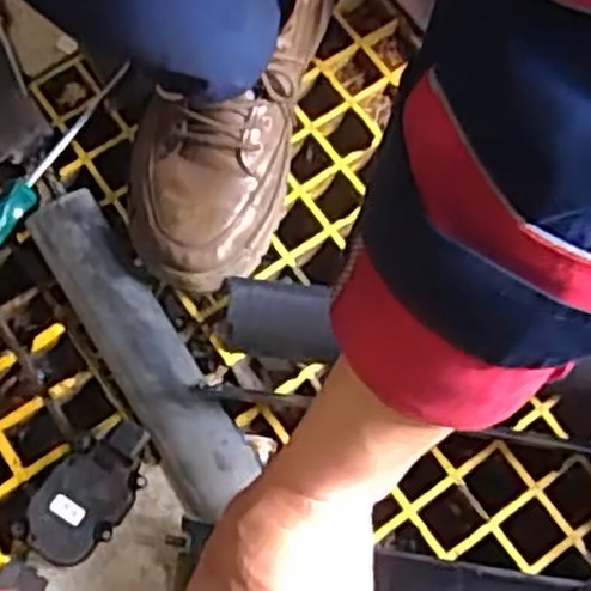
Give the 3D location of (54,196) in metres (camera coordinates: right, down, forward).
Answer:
(-0.177, -0.073, 0.696)

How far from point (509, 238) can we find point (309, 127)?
1.319 ft

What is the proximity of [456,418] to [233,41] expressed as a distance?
27.4 cm

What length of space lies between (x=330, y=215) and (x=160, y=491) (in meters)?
0.23

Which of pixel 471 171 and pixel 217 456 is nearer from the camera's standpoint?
pixel 471 171

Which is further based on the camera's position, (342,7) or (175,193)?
(342,7)

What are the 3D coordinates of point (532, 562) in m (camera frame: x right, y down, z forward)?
(0.154, 0.173, 0.607)

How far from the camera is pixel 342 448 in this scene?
0.45m

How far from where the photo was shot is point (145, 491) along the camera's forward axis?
24.40 inches

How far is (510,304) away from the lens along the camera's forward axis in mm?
342

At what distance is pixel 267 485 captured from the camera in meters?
0.49

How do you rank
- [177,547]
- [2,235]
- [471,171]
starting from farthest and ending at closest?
1. [2,235]
2. [177,547]
3. [471,171]

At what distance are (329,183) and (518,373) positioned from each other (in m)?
0.35

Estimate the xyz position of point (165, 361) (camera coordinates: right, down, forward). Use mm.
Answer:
(-88, 45, 643)

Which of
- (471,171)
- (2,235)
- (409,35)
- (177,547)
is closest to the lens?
(471,171)

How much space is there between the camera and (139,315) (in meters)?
0.65

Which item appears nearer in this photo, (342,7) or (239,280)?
(239,280)

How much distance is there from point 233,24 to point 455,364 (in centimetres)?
27.1

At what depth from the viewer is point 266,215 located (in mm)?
653

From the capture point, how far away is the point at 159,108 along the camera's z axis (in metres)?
0.66

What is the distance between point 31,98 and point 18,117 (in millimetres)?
18

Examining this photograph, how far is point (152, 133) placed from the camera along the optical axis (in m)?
0.66

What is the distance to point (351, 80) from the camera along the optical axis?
28.87 inches
